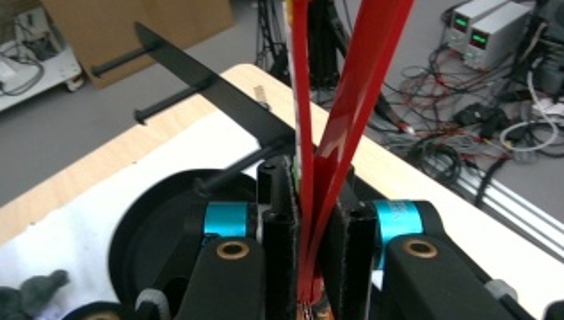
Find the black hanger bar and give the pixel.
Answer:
[196,75]

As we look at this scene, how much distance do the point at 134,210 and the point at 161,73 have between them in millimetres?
1444

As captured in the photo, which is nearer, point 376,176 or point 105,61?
point 376,176

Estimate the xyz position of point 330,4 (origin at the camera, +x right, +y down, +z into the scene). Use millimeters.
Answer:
(146, -478, 1214)

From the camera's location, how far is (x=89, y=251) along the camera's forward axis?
37.1cm

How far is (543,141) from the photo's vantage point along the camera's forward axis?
114.8 cm

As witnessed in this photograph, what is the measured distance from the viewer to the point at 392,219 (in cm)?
8.2

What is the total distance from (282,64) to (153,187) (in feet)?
3.13

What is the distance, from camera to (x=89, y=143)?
1.46m

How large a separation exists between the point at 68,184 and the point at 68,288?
163mm

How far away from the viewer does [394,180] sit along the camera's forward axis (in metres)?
0.39

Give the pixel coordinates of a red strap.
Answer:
[356, 75]

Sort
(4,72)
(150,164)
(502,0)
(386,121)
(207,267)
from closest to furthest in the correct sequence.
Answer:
(207,267) → (150,164) → (386,121) → (502,0) → (4,72)

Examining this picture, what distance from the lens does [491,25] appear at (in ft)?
4.33

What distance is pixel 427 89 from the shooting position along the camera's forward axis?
1.39m

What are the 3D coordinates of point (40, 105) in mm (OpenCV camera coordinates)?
(-1087, -244, 1682)

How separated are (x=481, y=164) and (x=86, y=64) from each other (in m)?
1.53

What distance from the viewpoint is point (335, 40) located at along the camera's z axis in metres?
1.29

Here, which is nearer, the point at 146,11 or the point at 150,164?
the point at 150,164
